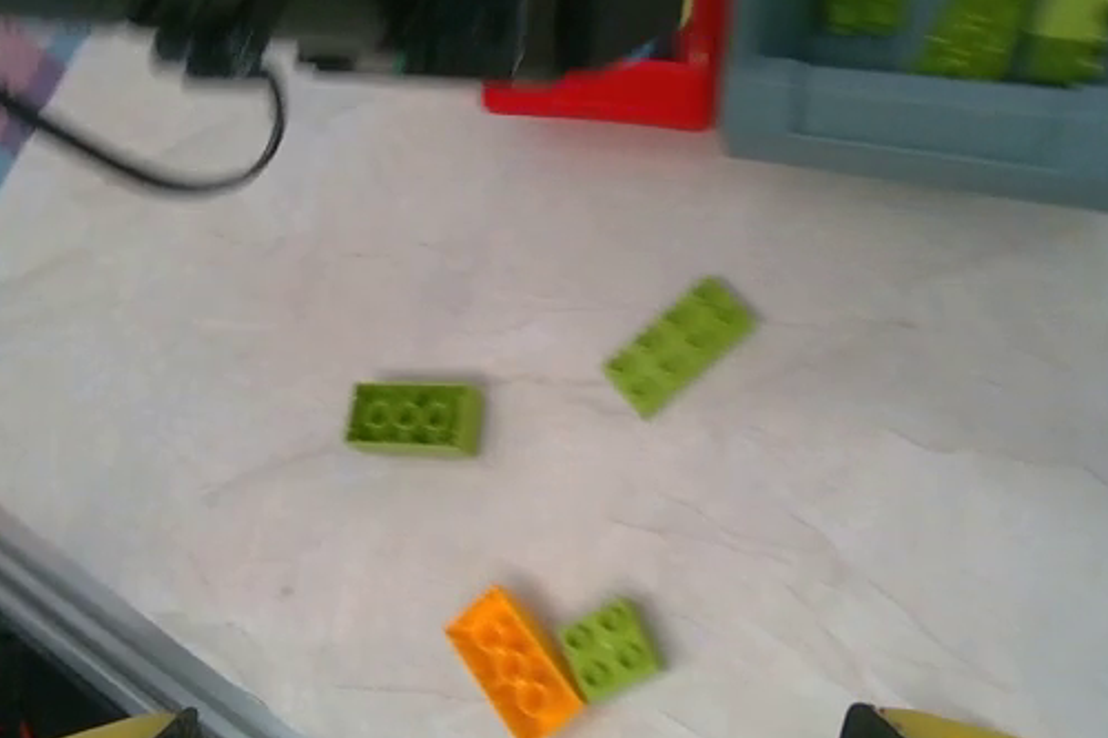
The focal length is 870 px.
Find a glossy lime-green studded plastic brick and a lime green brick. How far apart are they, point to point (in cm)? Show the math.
Glossy lime-green studded plastic brick: pixel (710, 320), depth ≈ 38.0 cm
Lime green brick: pixel (971, 43), depth ≈ 35.3 cm
Difference in the image plane ≈ 15.0 cm
Depth difference = 38.0 − 35.3 = 2.7 cm
Distance = √(difference in the image plane² + depth difference²) = √(15.0² + 2.7²) = 15.2 cm
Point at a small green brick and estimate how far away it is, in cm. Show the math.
Position in the image: (608, 648)
Opposite edges: (572, 668), (645, 631)
Apparent span = √((645 − 572)² + (668 − 631)²) = 82 px
True span ≈ 3.3 cm
Depth = focal length × true span / apparent span = 870 × 3.3 / 82 = 35.0 cm
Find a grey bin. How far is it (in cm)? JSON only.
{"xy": [814, 98], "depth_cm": 33.7}
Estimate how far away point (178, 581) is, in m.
0.469
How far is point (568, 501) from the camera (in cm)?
39.2
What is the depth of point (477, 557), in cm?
40.2
